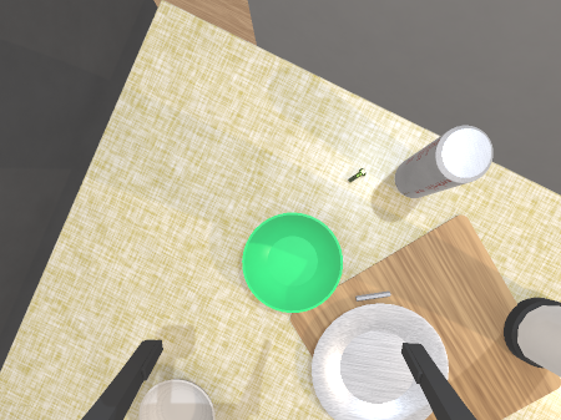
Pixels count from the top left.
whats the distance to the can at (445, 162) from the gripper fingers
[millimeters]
That's about 250 millimeters.
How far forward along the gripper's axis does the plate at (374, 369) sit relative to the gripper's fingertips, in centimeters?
About 23.1 centimeters, forward only.
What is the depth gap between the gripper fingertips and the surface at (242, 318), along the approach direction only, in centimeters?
Around 26.4 centimeters to go.
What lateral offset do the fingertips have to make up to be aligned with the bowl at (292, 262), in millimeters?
From here, 11 millimeters to the right.
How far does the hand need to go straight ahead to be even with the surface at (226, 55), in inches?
Around 14.9 inches to go.
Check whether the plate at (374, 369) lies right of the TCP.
yes
